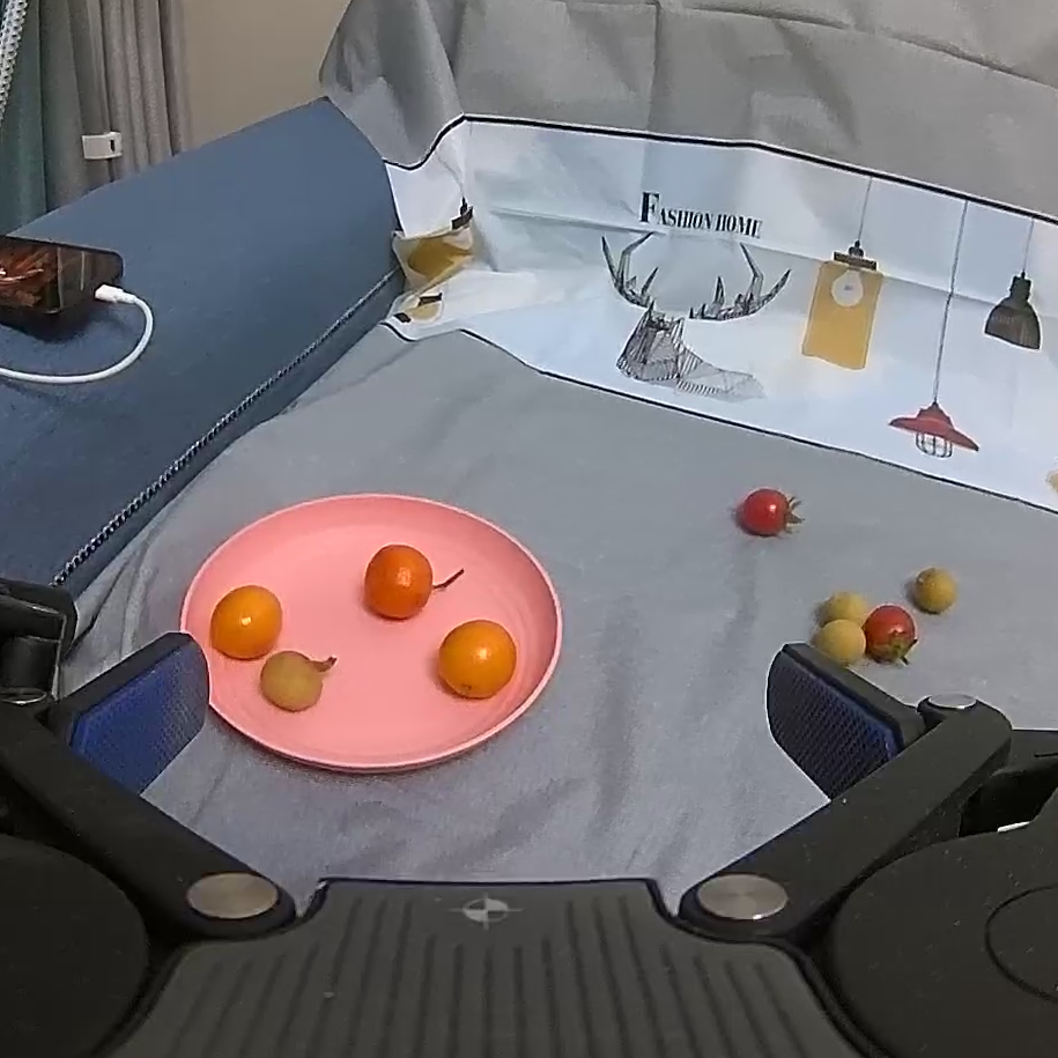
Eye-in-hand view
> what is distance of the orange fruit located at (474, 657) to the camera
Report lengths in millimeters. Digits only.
415
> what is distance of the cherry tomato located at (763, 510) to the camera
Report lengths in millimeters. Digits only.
550
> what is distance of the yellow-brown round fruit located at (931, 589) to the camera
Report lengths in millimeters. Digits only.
485
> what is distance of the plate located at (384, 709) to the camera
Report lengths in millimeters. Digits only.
416
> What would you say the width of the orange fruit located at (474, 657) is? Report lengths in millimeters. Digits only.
39
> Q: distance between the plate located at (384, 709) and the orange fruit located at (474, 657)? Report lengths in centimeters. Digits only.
5.3
